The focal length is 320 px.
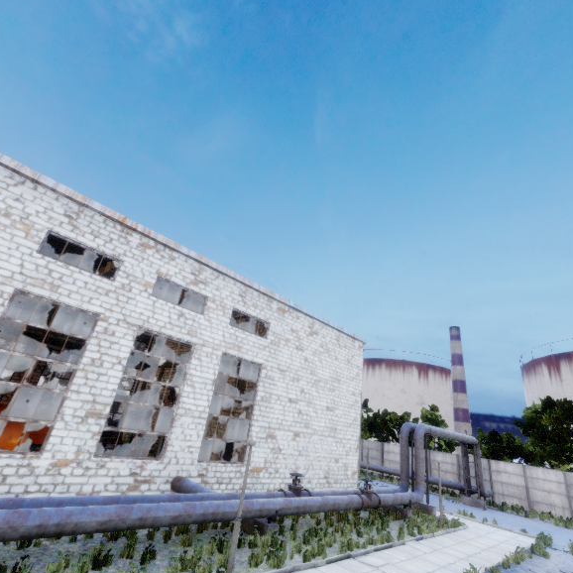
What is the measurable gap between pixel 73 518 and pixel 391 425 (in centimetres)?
4249

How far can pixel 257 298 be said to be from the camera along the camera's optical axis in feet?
63.5

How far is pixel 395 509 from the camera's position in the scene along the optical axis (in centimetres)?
1902

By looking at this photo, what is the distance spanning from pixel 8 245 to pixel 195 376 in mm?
9083

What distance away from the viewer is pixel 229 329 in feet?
57.5

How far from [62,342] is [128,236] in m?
17.8

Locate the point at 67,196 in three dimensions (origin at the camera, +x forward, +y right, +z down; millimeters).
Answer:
(12972, -8896, -3650)

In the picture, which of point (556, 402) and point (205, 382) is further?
point (556, 402)

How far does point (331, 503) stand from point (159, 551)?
7.61m

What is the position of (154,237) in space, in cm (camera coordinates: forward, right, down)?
(1513, -628, -233)

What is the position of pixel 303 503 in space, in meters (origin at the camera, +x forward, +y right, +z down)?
(13.26, 0.72, 8.89)

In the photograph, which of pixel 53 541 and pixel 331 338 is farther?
pixel 331 338

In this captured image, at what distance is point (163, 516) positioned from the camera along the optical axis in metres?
9.42

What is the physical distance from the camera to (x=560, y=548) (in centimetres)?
1738

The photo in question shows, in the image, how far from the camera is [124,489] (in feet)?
41.8

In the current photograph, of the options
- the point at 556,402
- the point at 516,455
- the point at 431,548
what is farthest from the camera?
the point at 516,455

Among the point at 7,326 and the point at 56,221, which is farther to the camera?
the point at 7,326

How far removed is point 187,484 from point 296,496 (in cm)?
479

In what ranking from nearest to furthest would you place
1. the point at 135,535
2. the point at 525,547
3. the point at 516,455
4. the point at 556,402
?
the point at 135,535
the point at 525,547
the point at 556,402
the point at 516,455

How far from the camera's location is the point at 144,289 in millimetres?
14657

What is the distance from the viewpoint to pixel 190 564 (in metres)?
8.85

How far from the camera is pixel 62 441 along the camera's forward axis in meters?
11.7

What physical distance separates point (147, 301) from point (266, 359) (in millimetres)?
7644
